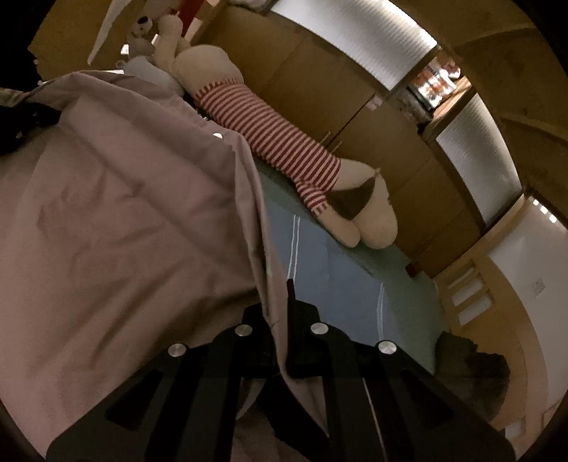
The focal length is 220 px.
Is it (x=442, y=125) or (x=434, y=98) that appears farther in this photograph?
(x=434, y=98)

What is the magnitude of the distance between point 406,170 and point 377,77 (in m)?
0.458

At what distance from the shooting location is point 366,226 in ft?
2.189

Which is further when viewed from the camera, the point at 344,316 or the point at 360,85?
the point at 360,85

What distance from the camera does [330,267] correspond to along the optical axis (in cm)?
51.9

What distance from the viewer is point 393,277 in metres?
0.765

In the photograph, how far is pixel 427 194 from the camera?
0.907 meters

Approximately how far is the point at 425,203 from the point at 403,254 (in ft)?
0.989

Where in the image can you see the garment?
[124, 220]

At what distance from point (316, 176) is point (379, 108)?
48.4cm

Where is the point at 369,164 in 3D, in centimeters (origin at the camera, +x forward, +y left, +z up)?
(90.5, -39.8, 30.6)

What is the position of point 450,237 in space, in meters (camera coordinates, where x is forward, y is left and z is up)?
(0.984, -0.965, -0.030)

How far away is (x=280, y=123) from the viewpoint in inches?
25.89

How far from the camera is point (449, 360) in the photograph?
0.517 meters

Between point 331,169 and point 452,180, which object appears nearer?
point 331,169

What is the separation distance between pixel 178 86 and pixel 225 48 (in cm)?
39.3

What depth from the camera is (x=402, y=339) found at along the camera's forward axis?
1.699 ft

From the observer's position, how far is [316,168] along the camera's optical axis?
0.665 metres
